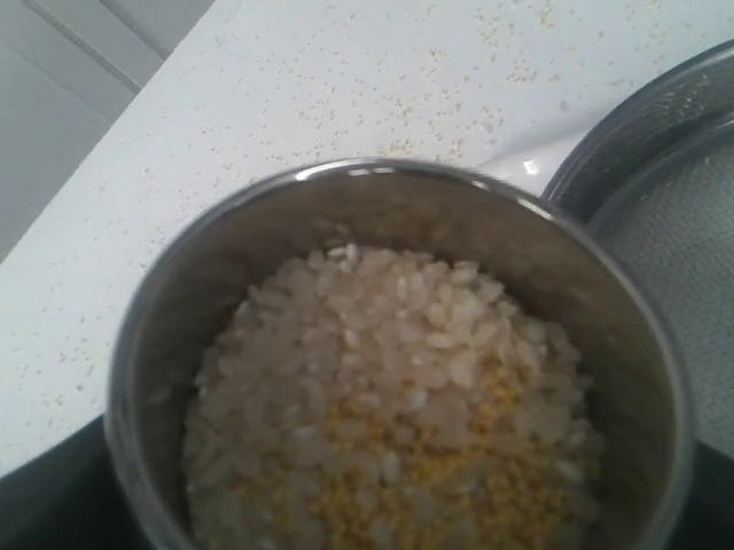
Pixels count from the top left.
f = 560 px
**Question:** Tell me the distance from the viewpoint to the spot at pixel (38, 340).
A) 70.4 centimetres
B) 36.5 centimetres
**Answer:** B)

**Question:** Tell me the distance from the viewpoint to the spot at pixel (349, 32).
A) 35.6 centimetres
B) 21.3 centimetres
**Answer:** A)

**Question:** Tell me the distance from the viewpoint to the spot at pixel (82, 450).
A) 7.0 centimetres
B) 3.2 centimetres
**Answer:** A)

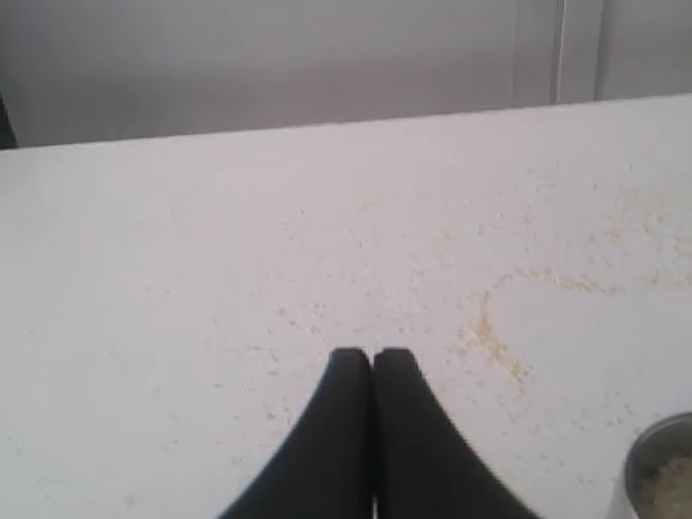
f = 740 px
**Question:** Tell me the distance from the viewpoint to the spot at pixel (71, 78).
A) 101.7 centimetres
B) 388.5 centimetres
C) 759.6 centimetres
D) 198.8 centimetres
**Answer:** A)

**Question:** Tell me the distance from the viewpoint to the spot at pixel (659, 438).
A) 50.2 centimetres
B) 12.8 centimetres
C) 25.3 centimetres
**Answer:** C)

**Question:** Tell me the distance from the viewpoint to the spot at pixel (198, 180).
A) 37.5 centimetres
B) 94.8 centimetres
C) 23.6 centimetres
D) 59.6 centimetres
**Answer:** D)

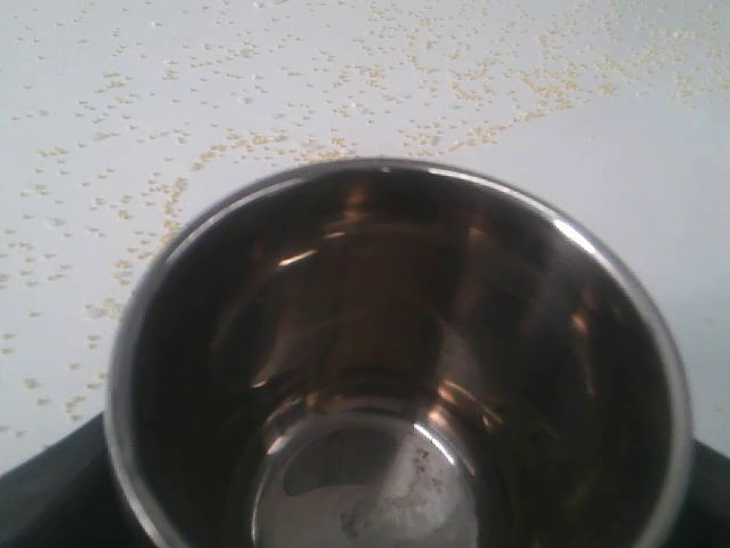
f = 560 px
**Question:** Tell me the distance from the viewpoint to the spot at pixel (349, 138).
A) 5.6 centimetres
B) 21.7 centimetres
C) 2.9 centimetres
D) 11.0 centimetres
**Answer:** B)

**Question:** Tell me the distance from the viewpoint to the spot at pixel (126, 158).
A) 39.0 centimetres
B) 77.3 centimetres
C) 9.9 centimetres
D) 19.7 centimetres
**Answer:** D)

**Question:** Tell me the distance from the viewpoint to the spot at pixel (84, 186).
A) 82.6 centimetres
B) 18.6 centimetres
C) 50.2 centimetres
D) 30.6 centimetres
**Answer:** B)

